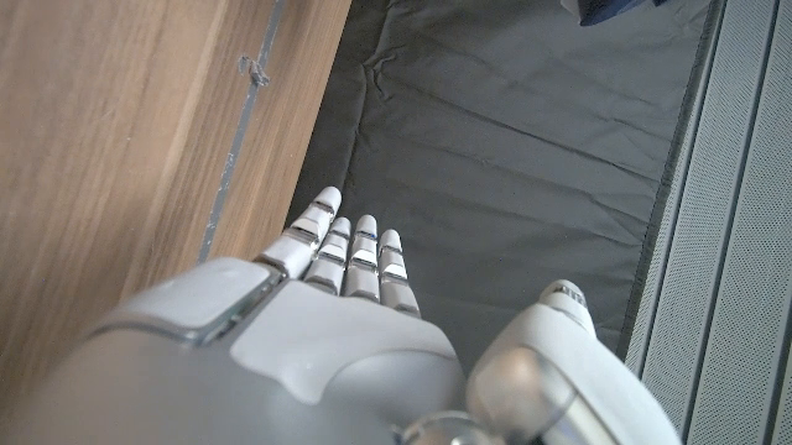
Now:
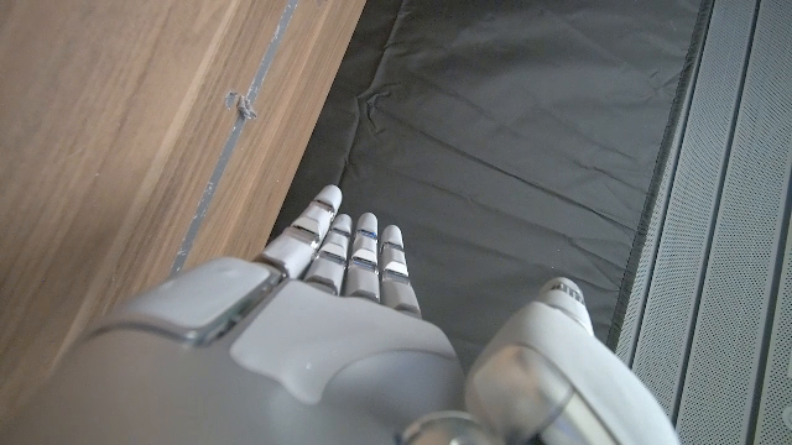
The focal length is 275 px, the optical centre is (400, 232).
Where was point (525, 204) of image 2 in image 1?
[542, 163]
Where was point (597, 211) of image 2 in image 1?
[617, 165]
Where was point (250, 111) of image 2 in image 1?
[263, 77]
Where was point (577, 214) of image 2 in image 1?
[596, 169]
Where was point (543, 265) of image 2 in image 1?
[562, 224]
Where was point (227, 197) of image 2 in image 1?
[246, 169]
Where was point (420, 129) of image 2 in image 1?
[429, 92]
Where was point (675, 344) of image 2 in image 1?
[698, 298]
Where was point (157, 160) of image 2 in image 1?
[181, 126]
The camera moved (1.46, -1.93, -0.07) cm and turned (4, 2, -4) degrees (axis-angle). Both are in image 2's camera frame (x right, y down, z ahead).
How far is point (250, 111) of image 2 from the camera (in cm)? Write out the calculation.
Same point in image 1: (263, 77)
Lens distortion: small, but non-square pixels can throw off triangulation
Depth by eye ≈ 28.6 cm
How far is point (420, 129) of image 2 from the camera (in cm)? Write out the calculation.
Same point in image 1: (429, 92)
Lens distortion: small, but non-square pixels can throw off triangulation
Depth by eye ≈ 59.5 cm
